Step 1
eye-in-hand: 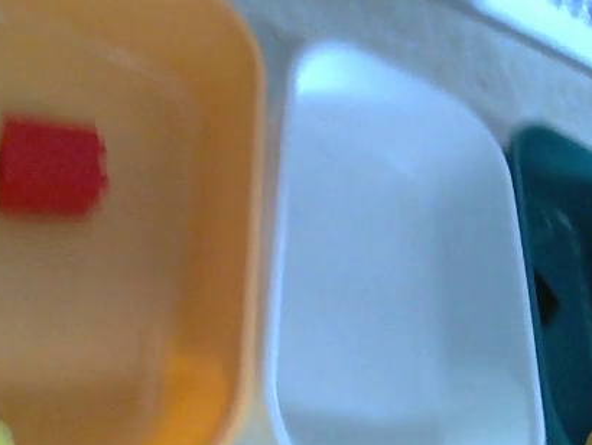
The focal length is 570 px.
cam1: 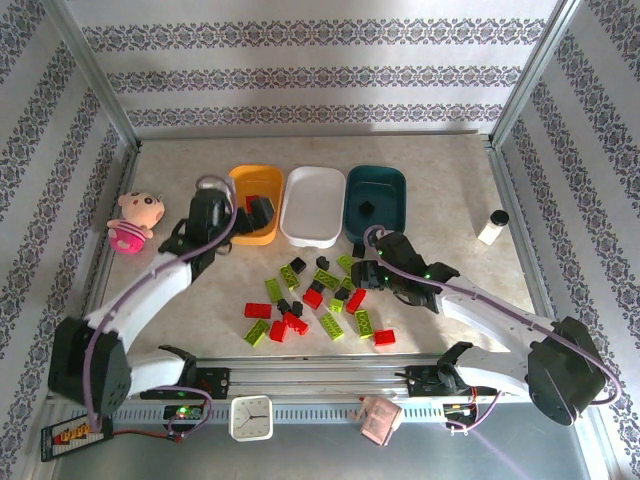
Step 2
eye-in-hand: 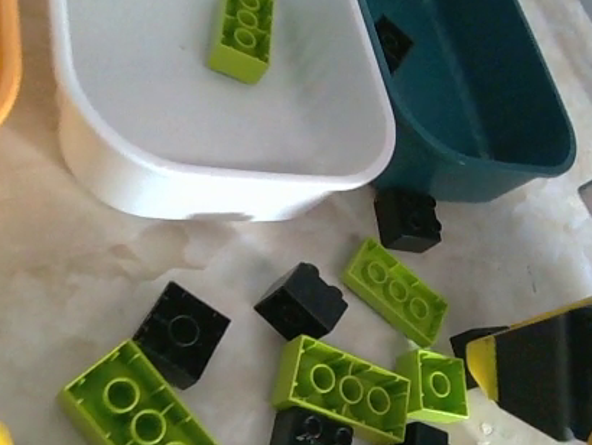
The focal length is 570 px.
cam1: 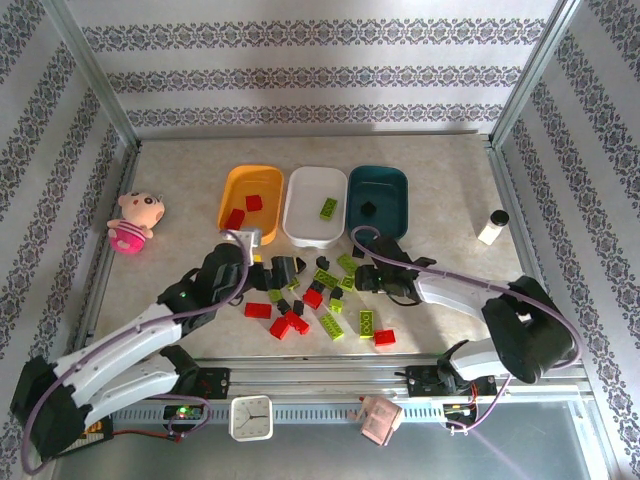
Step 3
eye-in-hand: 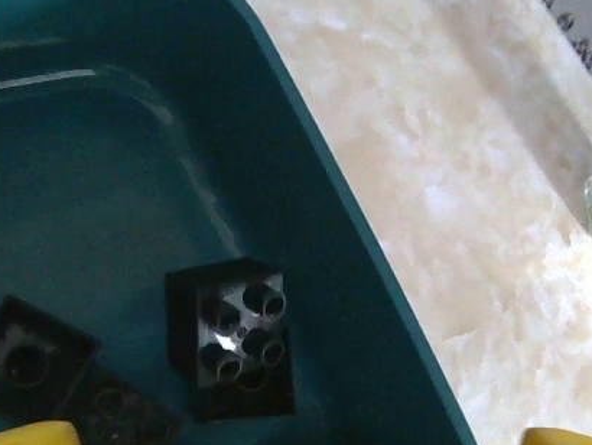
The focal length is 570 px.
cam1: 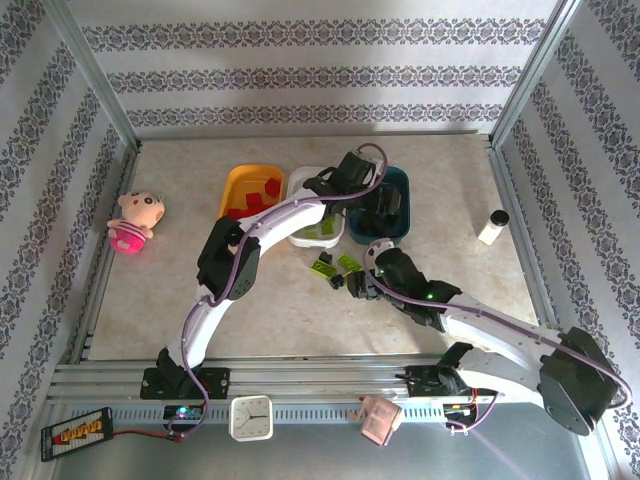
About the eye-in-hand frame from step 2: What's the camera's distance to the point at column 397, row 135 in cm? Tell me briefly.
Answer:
Depth: 31.3 cm.
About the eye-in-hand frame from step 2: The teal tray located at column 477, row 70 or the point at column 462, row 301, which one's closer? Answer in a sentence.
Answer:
The point at column 462, row 301 is in front.
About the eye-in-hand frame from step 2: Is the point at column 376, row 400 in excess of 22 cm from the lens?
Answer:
yes
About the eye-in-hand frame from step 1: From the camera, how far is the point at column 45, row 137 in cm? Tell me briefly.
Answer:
Estimated at 24.4 cm.
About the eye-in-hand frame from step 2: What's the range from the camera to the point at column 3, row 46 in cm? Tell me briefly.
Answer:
20.3 cm, roughly.
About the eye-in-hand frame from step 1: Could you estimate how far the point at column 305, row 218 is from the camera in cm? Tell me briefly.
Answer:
Looks like 34.2 cm.
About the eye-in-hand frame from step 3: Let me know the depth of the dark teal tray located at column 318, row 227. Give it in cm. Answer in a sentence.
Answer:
It's about 19.2 cm away.
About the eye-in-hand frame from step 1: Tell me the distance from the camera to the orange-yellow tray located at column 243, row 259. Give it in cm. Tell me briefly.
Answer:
About 23.9 cm from the camera.
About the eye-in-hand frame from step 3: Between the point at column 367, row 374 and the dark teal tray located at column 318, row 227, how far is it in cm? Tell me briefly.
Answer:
Best guess: 5.3 cm.
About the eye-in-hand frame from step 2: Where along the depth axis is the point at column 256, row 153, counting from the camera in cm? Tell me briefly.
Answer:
Somewhere near 32.4 cm.
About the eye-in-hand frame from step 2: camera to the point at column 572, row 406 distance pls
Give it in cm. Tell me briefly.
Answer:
About 25.5 cm from the camera.
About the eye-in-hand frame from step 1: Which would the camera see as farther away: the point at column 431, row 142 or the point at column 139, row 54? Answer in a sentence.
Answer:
The point at column 431, row 142 lies farther out.
